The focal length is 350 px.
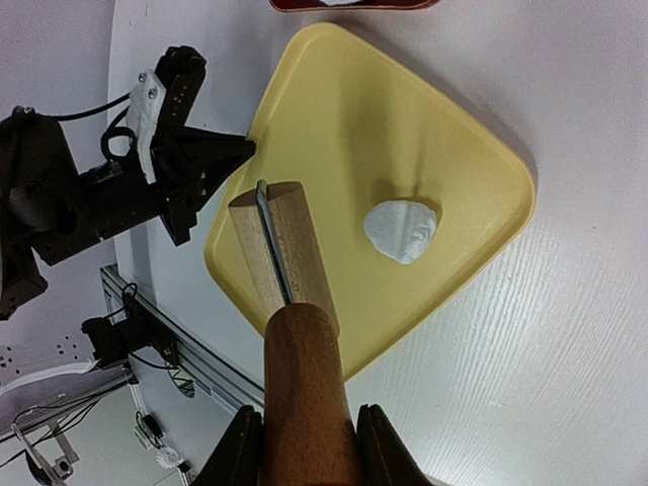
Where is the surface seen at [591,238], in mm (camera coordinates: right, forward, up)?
(183, 183, 3)

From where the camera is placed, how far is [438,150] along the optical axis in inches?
9.26

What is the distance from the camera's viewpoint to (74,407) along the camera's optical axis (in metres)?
0.654

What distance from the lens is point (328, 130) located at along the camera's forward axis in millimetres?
285

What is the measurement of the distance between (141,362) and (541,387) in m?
0.793

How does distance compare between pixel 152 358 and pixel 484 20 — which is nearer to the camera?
pixel 484 20

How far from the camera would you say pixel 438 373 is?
0.918 feet

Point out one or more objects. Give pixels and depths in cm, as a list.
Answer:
- roller (284, 253): 15.5 cm
- dough (402, 230): 25.9 cm

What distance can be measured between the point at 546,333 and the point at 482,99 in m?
0.175

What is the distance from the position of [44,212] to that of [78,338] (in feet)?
1.319

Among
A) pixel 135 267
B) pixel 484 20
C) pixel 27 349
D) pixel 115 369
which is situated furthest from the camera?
pixel 115 369

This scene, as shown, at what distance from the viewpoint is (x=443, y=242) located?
0.823ft

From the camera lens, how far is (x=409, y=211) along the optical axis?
253mm

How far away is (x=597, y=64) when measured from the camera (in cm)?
15.1

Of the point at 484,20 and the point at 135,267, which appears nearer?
the point at 484,20

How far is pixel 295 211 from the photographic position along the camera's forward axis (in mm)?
159

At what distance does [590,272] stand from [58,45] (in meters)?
0.806

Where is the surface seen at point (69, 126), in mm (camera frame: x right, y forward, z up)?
(-472, 525, 224)
